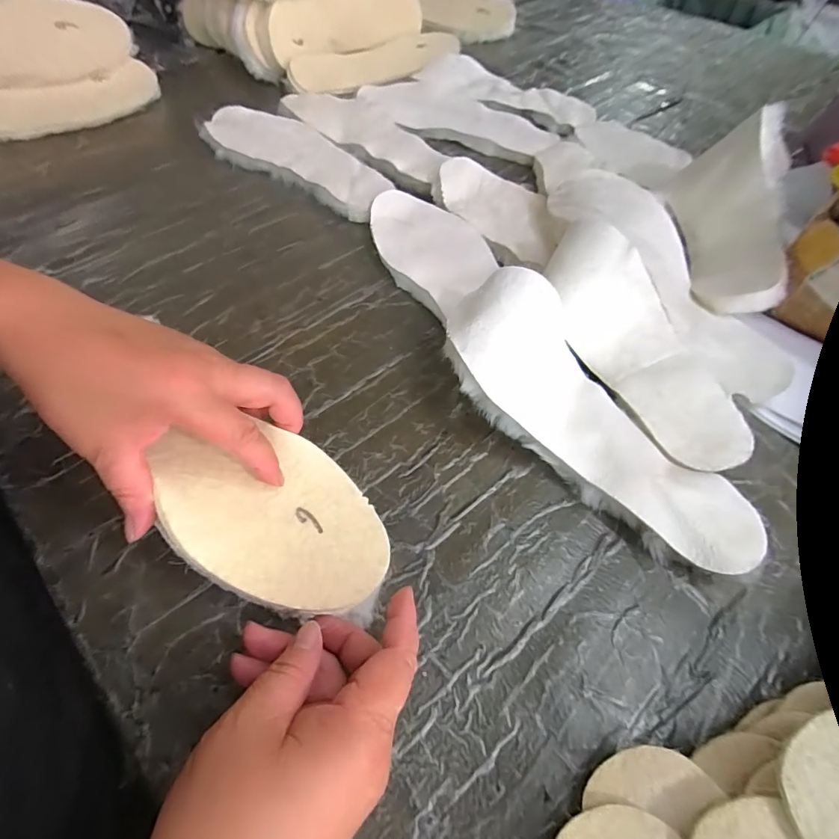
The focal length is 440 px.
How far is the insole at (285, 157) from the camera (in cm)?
51.5
